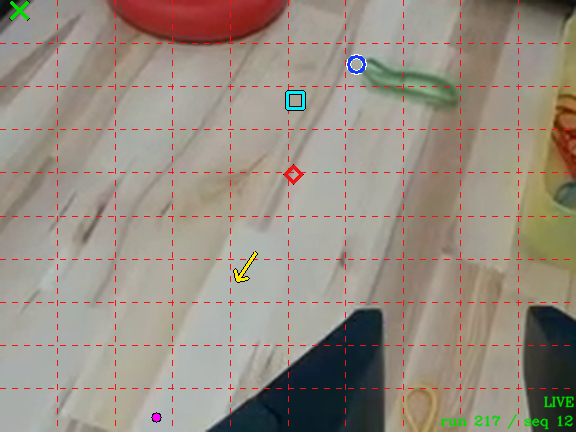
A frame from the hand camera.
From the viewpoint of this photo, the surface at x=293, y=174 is 50.7 centimetres away.
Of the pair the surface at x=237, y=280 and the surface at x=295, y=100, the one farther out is the surface at x=295, y=100.
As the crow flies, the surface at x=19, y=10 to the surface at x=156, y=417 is 33.9 centimetres.
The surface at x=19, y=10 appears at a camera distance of 57.9 centimetres.
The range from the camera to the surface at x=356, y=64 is 57.0 centimetres.
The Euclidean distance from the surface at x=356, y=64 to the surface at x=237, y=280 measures 21.1 centimetres.
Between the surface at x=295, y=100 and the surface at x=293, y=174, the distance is 6.9 centimetres.
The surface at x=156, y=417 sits 41.0 centimetres from the camera.
